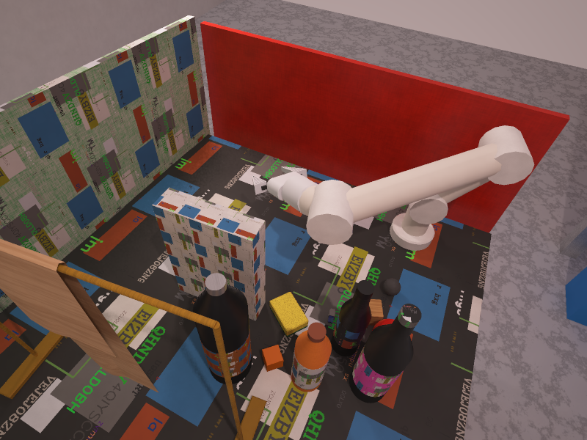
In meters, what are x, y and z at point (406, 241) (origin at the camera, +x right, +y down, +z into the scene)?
(0.303, 0.058, 0.965)

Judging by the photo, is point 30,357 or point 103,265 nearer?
point 30,357

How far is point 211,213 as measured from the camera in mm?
645

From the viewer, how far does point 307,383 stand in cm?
68.8

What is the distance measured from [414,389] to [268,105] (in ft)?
2.941

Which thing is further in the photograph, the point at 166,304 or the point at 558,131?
the point at 558,131

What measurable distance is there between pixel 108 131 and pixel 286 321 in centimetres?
63.2

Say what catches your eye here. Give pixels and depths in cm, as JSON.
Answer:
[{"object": "sponge", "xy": [288, 314], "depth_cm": 80.5}, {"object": "cube", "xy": [272, 358], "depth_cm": 73.1}, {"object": "box", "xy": [213, 246], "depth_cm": 66.6}, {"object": "bottle", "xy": [232, 325], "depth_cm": 55.7}]

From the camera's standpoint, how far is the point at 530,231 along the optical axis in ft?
7.351

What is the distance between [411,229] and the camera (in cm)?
96.4

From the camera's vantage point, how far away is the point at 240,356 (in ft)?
2.127

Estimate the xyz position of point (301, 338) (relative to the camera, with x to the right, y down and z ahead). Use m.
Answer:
(0.015, 0.206, 0.626)

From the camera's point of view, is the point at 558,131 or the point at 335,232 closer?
the point at 335,232

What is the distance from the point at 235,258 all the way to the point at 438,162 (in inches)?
17.93

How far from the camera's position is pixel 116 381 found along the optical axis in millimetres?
717

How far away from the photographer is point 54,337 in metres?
0.757

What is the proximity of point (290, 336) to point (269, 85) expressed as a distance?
0.748m

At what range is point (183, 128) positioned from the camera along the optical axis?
1153 millimetres
